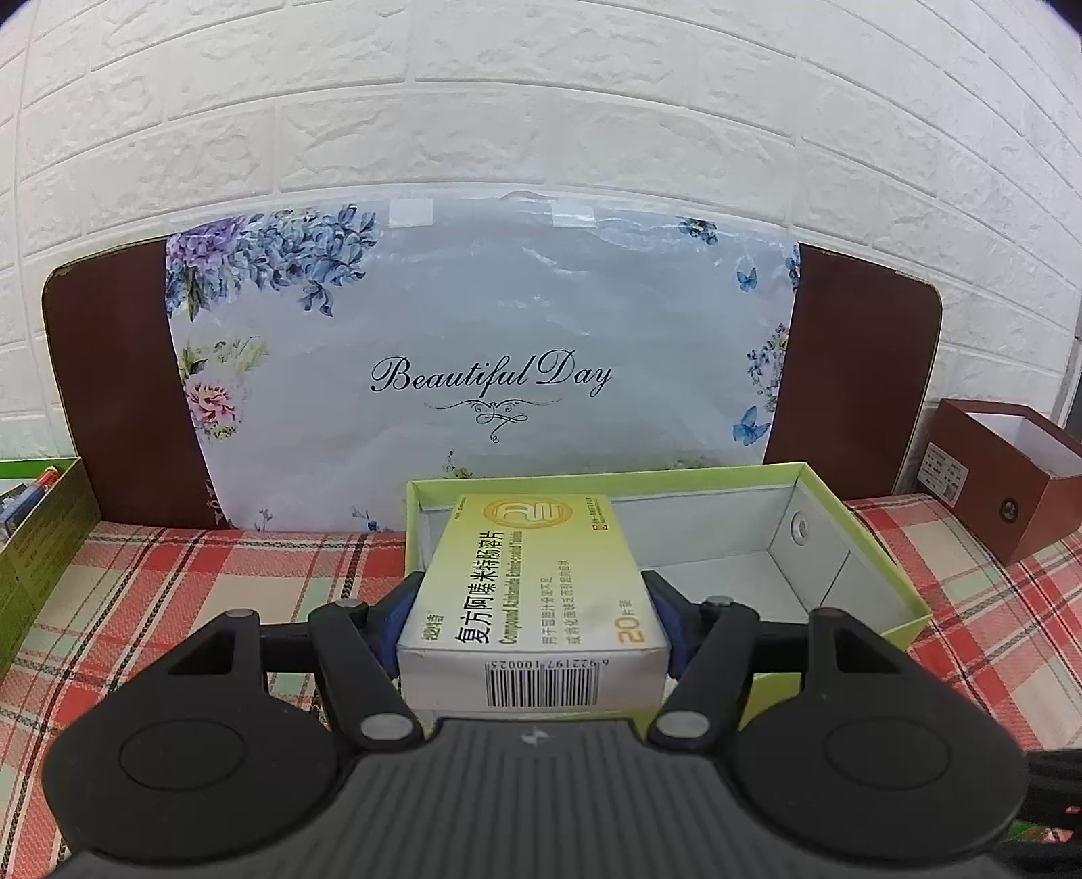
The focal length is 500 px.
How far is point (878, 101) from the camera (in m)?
0.281
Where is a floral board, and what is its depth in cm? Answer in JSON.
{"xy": [474, 352], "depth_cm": 33.9}
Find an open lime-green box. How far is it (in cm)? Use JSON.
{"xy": [821, 554], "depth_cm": 30.7}
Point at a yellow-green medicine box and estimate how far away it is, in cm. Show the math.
Pixel: (535, 575)
Opposite edges: (413, 605), (652, 607)
Apparent span = sqrt((652 - 413)**2 + (607 - 605)**2) = 239 px
True span ~ 5.9 cm
Depth = focal length * true span / apparent span = 500 * 5.9 / 239 = 12.3 cm
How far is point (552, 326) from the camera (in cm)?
33.6
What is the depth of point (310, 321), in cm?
31.0
